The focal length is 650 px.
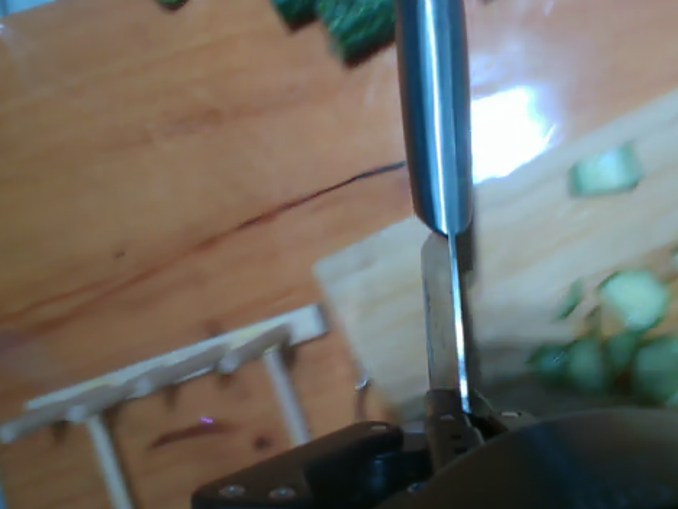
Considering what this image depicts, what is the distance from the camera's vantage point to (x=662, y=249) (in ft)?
1.14

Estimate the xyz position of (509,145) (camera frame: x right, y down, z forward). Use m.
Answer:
(0.099, -0.064, 0.381)

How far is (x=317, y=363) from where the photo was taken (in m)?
0.41

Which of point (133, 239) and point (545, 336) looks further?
point (133, 239)

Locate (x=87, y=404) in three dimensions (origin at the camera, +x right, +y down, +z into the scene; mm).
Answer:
(-148, 88, 388)

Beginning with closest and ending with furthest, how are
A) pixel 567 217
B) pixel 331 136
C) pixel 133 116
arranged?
1. pixel 567 217
2. pixel 331 136
3. pixel 133 116

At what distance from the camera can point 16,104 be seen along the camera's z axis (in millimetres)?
453

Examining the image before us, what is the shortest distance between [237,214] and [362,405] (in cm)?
14.4

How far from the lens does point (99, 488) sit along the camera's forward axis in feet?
1.47

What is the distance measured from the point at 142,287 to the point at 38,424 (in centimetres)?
11.1

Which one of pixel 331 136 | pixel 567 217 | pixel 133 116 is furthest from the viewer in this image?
pixel 133 116

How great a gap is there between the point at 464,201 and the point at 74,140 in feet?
1.09

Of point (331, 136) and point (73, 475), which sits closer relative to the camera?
point (331, 136)

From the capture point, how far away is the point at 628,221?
351 mm

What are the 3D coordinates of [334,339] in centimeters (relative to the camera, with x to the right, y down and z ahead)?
(-0.3, 5.3, 40.7)

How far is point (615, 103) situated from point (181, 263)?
0.28m

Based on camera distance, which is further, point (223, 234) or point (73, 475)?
point (73, 475)

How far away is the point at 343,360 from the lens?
40.6 centimetres

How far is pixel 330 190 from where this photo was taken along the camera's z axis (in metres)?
0.41

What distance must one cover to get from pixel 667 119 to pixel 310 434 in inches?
10.71

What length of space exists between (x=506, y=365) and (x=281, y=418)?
0.481 ft

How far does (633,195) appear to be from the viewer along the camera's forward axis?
350 mm

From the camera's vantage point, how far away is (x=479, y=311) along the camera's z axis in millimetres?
369
